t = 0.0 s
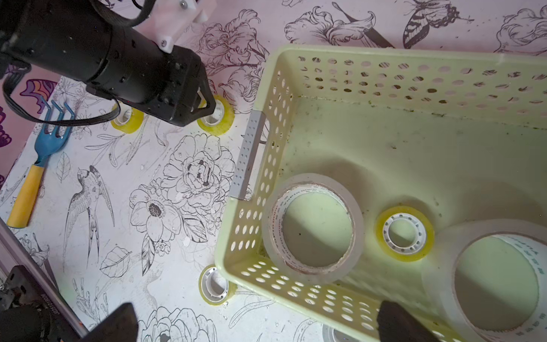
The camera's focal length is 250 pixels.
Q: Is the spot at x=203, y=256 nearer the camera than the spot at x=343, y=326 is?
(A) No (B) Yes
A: A
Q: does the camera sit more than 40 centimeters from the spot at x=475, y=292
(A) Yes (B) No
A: B
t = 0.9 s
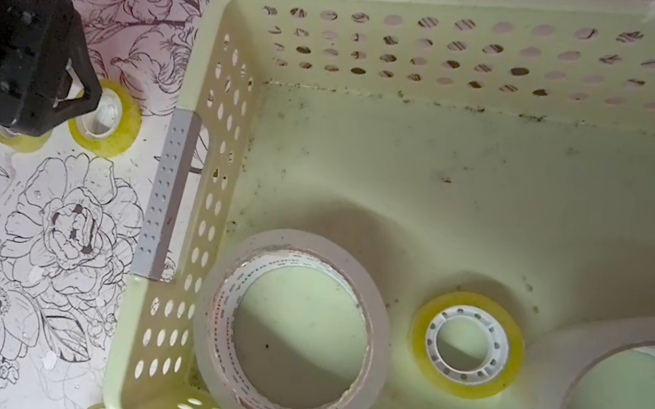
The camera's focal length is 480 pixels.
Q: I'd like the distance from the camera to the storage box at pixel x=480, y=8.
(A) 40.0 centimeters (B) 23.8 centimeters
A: B
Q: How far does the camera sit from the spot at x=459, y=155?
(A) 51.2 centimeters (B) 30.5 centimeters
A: B
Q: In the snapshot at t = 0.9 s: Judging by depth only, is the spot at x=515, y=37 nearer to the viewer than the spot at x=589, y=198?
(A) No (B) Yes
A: B
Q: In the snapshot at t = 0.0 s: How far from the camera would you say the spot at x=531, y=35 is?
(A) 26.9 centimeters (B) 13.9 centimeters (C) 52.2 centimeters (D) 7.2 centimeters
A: A
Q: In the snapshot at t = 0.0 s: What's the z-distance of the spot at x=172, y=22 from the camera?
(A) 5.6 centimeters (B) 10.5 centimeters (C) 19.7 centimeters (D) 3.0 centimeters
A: C
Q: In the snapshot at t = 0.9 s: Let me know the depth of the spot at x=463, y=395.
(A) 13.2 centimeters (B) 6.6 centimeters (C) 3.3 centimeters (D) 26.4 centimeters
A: D
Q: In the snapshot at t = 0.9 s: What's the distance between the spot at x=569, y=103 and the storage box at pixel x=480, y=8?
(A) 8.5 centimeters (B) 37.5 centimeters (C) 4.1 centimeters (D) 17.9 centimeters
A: A
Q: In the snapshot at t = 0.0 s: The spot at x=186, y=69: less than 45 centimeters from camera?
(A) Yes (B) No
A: A
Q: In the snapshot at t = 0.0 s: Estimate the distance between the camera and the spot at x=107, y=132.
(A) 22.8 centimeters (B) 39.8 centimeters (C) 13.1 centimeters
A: B
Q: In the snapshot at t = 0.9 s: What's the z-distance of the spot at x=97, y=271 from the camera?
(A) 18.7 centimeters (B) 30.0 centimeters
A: B
